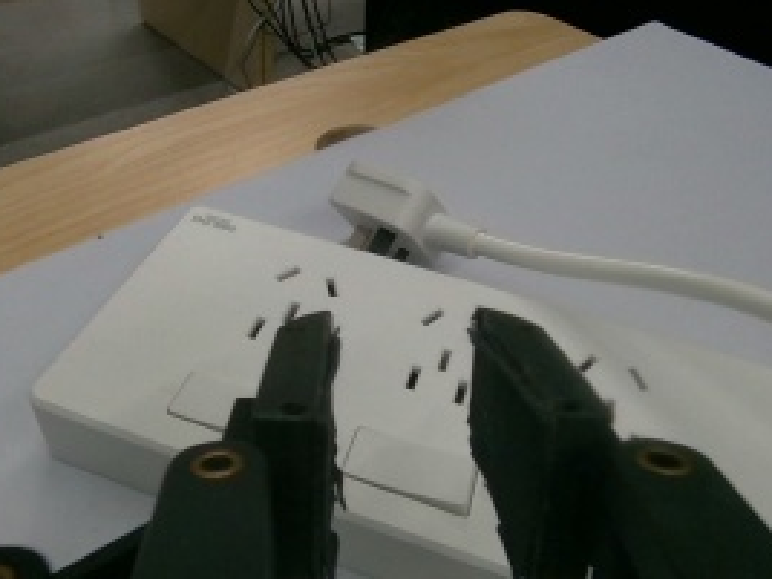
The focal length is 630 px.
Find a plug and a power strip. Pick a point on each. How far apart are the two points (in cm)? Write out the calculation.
Plug: pixel (384, 203), depth ≈ 20.0 cm
Power strip: pixel (148, 378), depth ≈ 15.5 cm
Gap across the image ≈ 8.1 cm
Depth gap = 20.0 - 15.5 = 4.5 cm
Straight-line distance = sqrt(gap across the image^2 + depth gap^2) = sqrt(8.1^2 + 4.5^2) = 9.3 cm
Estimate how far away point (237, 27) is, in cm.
150.9
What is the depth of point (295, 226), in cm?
24.1
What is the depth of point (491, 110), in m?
0.317
